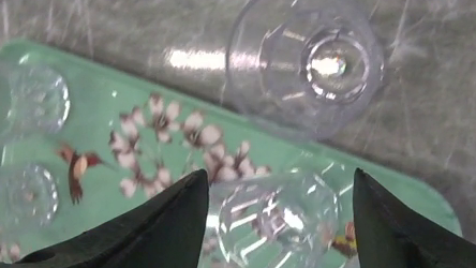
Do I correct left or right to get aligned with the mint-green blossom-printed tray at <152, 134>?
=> Left
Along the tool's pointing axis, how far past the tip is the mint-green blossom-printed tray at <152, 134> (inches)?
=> 5.7 in
